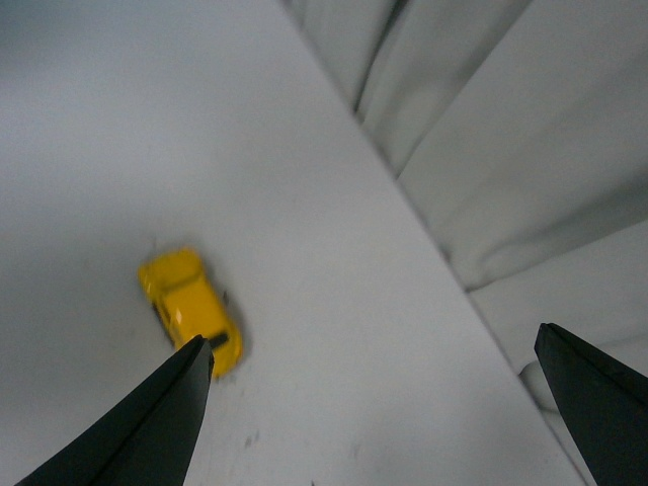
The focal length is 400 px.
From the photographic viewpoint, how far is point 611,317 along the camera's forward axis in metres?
0.267

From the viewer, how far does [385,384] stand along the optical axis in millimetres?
371

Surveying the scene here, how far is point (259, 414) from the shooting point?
0.321 m

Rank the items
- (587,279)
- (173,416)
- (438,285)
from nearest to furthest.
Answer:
(173,416), (587,279), (438,285)

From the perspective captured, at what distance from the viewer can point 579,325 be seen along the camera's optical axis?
0.948ft

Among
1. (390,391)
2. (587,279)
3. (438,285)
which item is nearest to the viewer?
(587,279)

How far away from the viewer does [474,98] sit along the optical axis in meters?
0.290

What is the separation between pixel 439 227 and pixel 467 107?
0.122 meters

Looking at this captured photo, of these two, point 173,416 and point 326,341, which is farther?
point 326,341

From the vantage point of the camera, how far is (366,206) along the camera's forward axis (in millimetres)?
456

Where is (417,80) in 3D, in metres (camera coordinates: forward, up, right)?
(0.345, 0.144, 0.080)

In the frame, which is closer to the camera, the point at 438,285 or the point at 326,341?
the point at 326,341

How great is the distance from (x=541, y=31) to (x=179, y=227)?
1.033ft

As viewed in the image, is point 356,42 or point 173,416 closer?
point 173,416

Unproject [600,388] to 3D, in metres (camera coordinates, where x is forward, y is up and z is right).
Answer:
(0.079, -0.028, 0.055)

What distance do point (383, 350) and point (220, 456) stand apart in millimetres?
170

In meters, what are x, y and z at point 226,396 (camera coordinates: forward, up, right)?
(0.317, -0.117, -0.077)

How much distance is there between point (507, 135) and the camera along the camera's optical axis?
28.2cm

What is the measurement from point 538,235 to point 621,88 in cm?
11.7

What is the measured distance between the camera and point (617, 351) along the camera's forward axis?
0.283 meters

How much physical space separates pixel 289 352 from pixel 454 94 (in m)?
0.258

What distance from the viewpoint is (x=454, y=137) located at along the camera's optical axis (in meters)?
0.322

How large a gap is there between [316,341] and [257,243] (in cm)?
11.0
